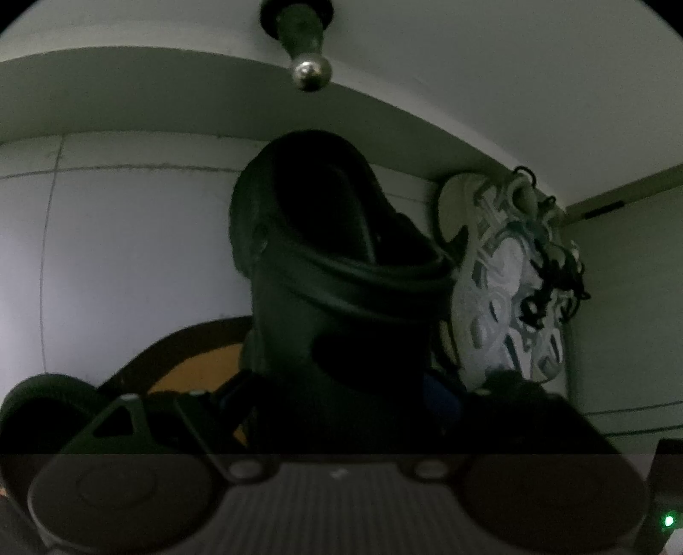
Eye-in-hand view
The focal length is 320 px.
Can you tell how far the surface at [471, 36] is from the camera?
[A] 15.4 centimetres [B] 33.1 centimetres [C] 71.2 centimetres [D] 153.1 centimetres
A
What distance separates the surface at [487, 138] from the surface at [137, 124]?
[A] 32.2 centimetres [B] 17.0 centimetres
A
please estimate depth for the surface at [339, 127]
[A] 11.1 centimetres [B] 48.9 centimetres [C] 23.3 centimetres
C
